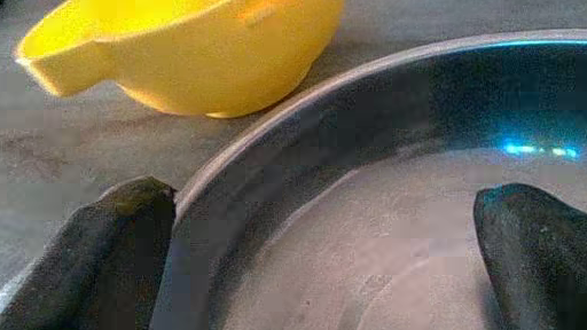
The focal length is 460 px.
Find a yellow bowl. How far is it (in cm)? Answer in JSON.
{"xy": [209, 17], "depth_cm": 12.8}
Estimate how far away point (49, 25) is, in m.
0.174
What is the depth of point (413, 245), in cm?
11.7
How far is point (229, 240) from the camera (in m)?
0.127
